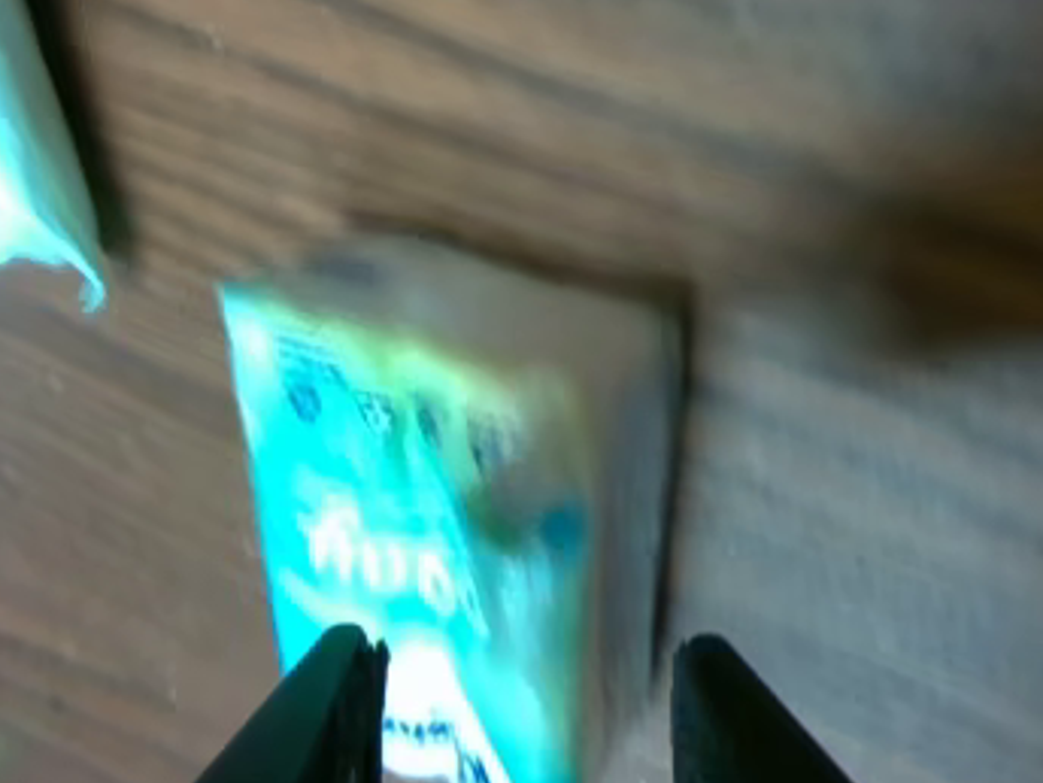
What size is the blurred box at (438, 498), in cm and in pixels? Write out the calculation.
Physical span: about 7.0 cm
Edge pixels: (414, 778), (460, 246)
Span in the image = sqrt((460 - 414)^2 + (778 - 246)^2) = 534 px
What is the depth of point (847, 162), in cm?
10.2
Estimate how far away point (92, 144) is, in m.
0.15
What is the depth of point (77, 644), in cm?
22.2
